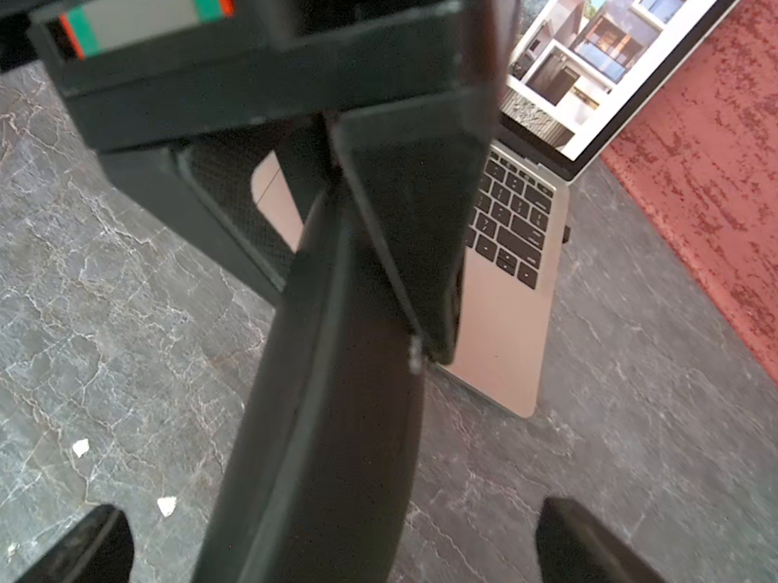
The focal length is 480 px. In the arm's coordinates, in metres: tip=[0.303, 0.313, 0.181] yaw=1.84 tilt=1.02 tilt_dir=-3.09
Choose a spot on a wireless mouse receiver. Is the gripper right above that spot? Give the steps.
Wireless mouse receiver: pixel (568, 233)
Where the gripper would land: (218, 541)
Gap right in the image ≈ 0.268 m
Gap up in the image ≈ 0.219 m
Image right, in the arm's axes = (cos(yaw), sin(yaw)) = (cos(1.84), sin(1.84)) = (-0.266, 0.964)
Image up, in the arm's axes = (-sin(yaw), cos(yaw)) = (-0.964, -0.266)
Move = gap right × image right + gap up × image up = 0.268 × (-0.266, 0.964) + 0.219 × (-0.964, -0.266) = (-0.282, 0.200) m
New position = tip + move = (0.303, 0.313) + (-0.282, 0.200) = (0.021, 0.513) m
Length of the move = √((-0.282)² + 0.200²) = 0.346 m
Lined up (within 0.02 m)? 0.346 ≥ 0.02, so no
